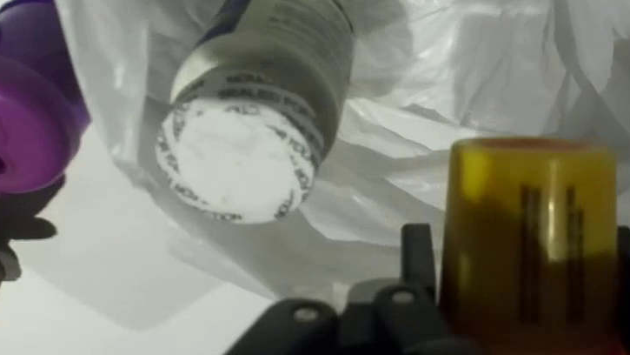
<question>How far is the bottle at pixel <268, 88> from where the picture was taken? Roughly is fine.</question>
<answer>16 cm.</answer>
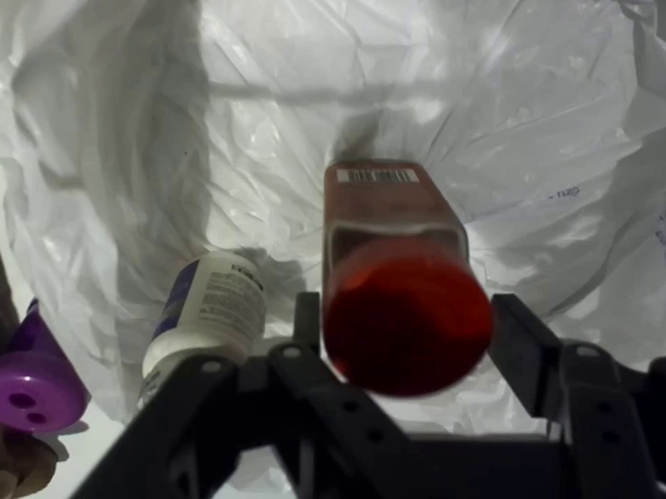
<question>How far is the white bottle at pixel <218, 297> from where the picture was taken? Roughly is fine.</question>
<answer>21 cm.</answer>
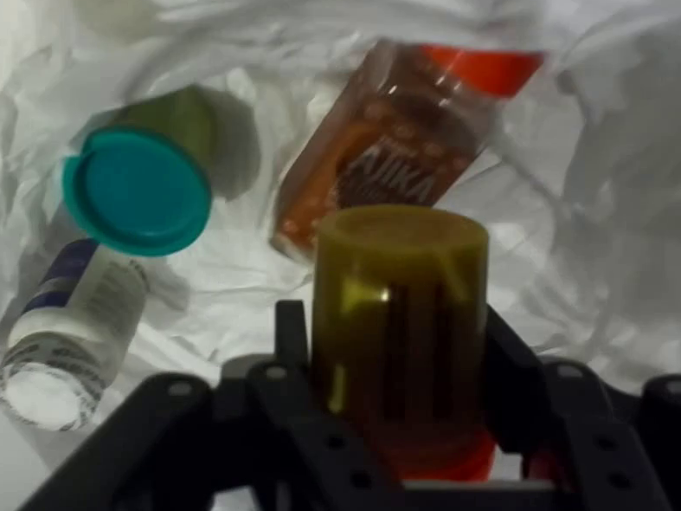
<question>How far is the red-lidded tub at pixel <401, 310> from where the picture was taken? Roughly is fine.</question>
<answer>13 cm.</answer>
